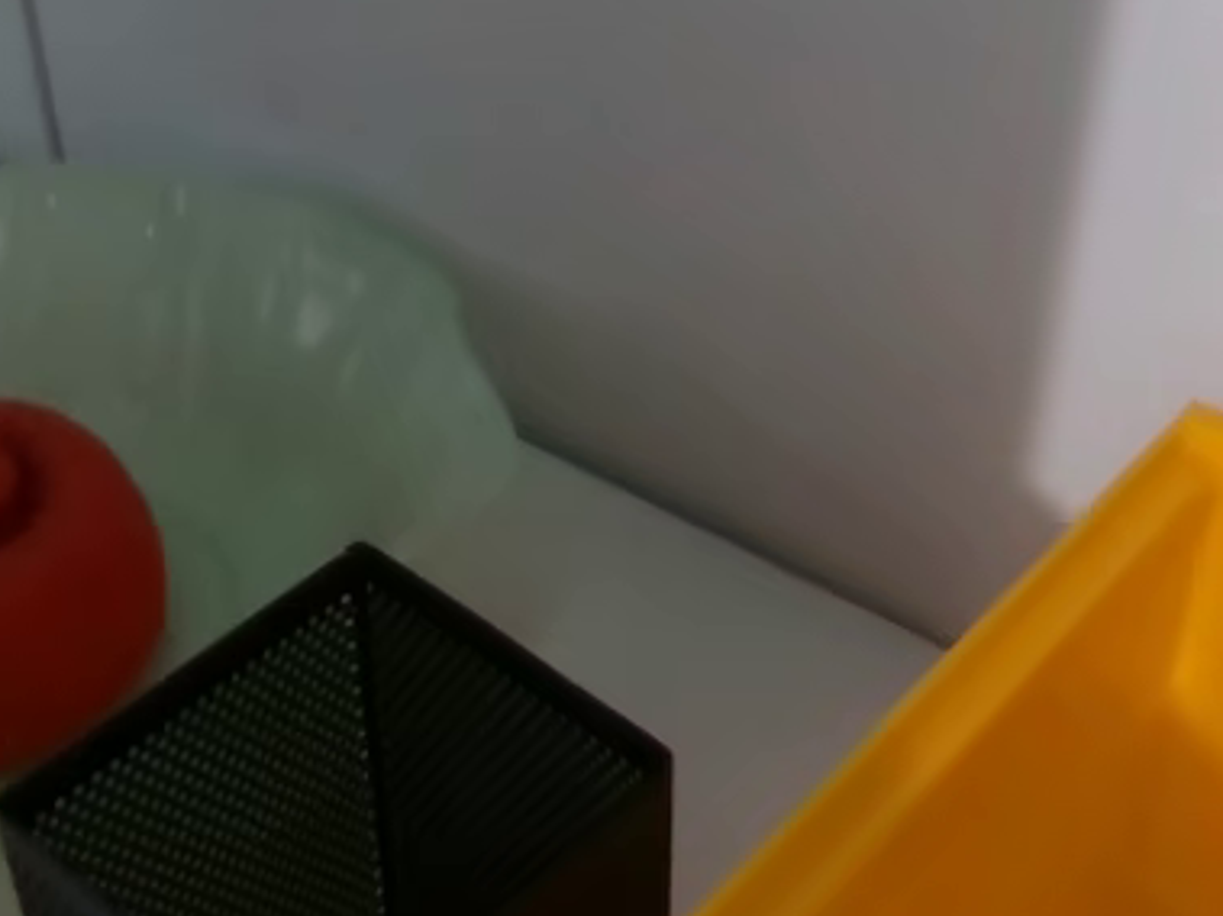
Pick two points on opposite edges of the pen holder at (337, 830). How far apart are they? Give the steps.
Physical size ~ 9.8 cm
Edges: (8, 793), (669, 793)
Size in pixels = 669 - 8 = 661 px
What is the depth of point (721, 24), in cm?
41.7
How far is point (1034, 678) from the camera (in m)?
0.328
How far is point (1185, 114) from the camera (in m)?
0.367
